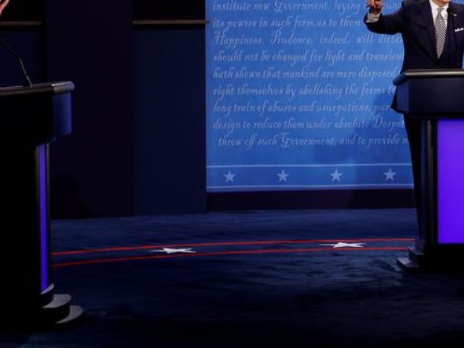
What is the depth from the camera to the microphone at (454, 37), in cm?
1296.9
